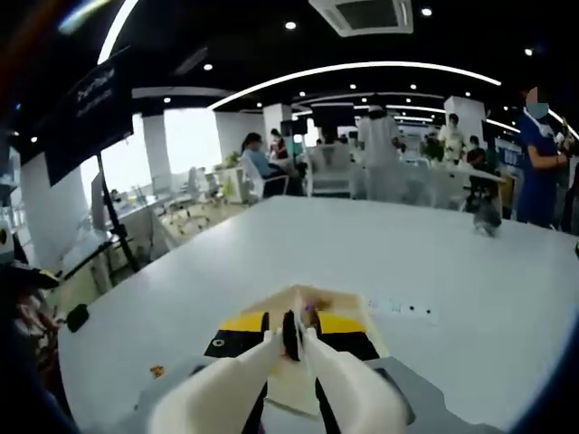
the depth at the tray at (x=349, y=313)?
27.2 cm
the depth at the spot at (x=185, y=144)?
415.9 cm
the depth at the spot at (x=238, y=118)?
534.9 cm
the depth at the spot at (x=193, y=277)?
41.8 cm
